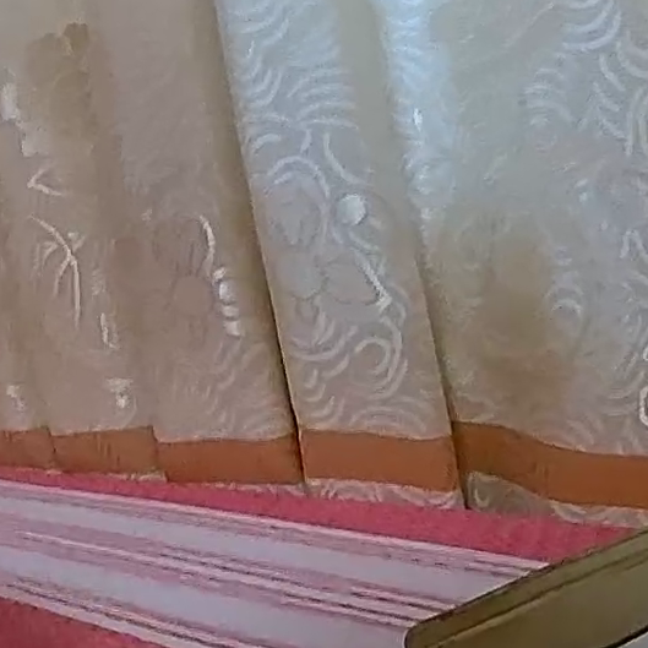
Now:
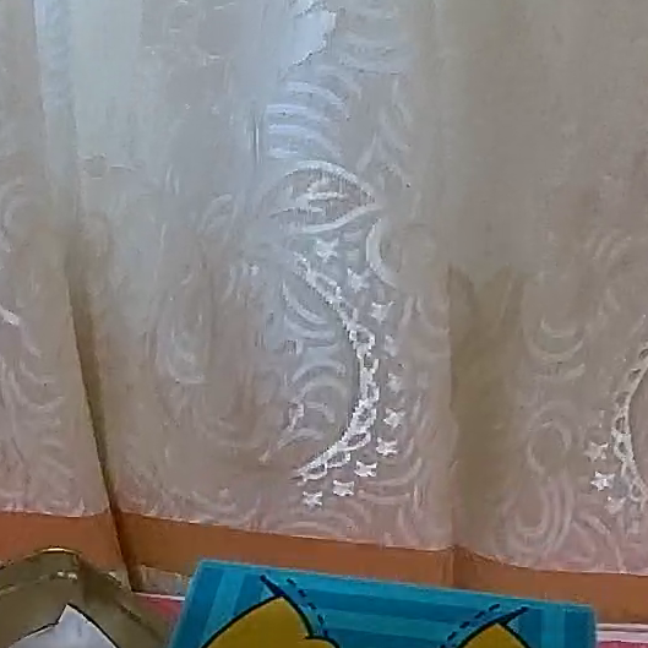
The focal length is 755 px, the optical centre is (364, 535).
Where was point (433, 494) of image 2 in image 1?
out of view
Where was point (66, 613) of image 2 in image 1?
out of view
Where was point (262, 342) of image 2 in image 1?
out of view
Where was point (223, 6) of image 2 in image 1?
out of view
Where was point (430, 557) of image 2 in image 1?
out of view
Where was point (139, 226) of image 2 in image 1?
out of view
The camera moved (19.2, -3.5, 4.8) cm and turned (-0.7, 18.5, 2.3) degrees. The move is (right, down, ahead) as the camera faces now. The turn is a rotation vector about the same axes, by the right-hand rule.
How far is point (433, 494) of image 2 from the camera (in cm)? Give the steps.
Same point in image 1: out of view, so can't triangulate
Depth by eye ≈ 32.0 cm
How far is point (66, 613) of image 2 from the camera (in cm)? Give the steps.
Same point in image 1: out of view, so can't triangulate
Depth by eye ≈ 29.1 cm
